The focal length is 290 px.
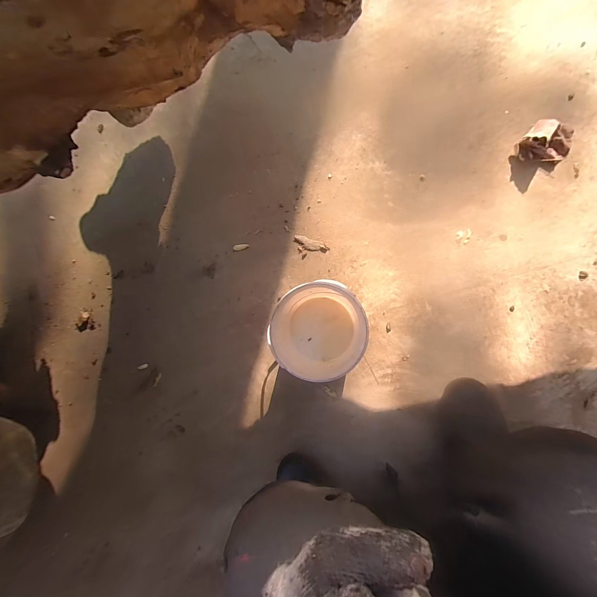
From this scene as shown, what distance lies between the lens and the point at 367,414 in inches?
22.93

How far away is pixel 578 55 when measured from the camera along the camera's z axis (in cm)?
59.3

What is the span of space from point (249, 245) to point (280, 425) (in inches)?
15.15

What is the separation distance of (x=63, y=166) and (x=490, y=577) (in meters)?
0.477

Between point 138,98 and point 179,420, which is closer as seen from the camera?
point 138,98

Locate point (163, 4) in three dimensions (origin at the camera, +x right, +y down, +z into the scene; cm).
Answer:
(-9.1, -19.8, 19.4)

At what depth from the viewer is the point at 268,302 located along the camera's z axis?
0.621 meters

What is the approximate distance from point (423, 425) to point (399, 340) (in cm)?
16.8

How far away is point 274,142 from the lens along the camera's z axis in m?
0.649

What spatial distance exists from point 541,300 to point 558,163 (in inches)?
10.97

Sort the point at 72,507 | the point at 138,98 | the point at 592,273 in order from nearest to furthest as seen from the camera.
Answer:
the point at 138,98 < the point at 592,273 < the point at 72,507

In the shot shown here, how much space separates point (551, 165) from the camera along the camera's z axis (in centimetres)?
57.6

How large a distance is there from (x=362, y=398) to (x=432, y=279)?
0.915ft

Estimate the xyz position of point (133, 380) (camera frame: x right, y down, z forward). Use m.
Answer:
(-0.354, 0.176, 0.621)

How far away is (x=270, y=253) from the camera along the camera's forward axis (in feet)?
2.067

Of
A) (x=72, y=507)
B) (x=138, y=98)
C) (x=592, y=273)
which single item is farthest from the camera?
(x=72, y=507)

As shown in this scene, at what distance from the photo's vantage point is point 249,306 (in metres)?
0.622

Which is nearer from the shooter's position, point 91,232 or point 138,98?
point 138,98

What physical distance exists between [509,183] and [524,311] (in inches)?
10.28

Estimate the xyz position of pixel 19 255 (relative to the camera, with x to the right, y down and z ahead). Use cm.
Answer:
(-62.5, -9.6, 64.7)

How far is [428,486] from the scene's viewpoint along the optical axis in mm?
527

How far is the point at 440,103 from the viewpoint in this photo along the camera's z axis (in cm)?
60.7
